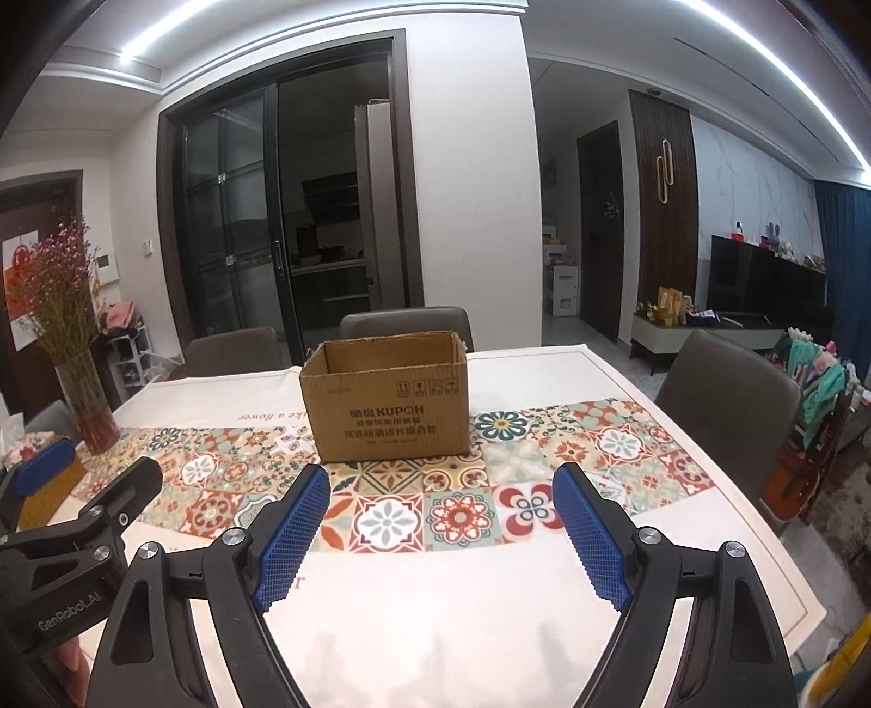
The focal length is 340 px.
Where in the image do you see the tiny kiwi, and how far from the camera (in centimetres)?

No tiny kiwi in view, so I can't say.

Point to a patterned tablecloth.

(468, 512)

